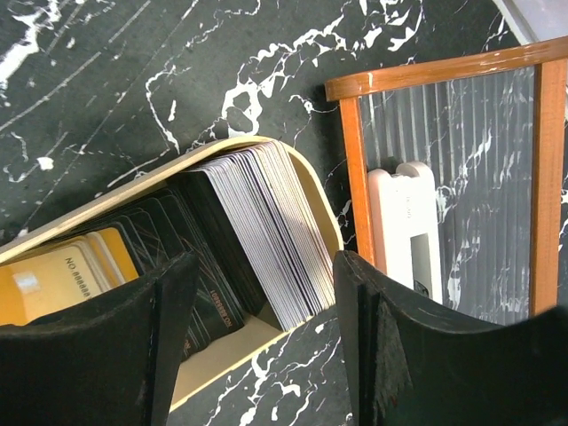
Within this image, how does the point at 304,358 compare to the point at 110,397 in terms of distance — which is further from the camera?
the point at 304,358

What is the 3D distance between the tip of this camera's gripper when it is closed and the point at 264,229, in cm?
1.1

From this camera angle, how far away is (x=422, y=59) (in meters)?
0.230

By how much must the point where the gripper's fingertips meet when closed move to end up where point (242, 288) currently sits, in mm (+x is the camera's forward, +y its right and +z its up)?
(28, -13, -20)

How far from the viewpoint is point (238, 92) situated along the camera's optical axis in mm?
191

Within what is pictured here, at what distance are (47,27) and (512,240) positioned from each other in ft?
1.132

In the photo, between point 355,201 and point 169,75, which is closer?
point 169,75

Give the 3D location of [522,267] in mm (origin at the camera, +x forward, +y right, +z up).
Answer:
(303, 209, -45)

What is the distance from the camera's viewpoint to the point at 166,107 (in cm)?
17.9

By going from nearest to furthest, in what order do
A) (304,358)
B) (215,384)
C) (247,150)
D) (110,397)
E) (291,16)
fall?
(110,397) < (247,150) < (291,16) < (215,384) < (304,358)

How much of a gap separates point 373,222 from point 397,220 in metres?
0.014

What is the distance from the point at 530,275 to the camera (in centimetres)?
29.9

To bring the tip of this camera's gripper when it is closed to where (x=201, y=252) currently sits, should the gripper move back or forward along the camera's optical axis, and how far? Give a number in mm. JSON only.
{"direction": "forward", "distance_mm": 30}

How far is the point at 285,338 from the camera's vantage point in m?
0.234

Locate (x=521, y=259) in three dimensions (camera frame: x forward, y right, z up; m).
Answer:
(0.301, 0.206, -0.038)

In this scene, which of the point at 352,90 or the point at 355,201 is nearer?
the point at 352,90

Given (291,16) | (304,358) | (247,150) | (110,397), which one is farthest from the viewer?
(304,358)

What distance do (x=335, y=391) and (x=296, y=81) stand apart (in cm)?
22.0

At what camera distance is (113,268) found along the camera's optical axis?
0.163 m

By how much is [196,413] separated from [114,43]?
0.217 m

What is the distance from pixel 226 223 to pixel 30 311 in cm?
9.8

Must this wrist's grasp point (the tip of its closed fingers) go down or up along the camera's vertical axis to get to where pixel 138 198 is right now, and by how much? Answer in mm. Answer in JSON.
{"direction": "up", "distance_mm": 25}

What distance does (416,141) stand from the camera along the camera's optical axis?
0.783 feet

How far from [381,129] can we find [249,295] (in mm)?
136

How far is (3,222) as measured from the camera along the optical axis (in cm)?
16.3

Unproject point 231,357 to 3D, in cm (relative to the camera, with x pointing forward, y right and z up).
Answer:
(17.8, -2.7, -7.2)

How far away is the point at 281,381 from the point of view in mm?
240
